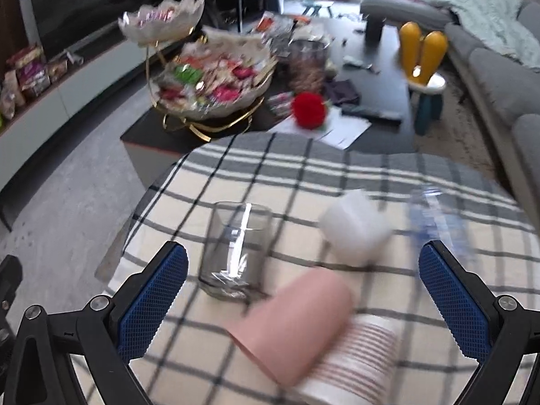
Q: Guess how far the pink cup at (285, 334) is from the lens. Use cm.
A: 18.4
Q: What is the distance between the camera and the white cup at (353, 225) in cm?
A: 27.3
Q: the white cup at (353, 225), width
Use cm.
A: 6.1
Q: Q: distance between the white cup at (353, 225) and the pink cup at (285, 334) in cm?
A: 12.9
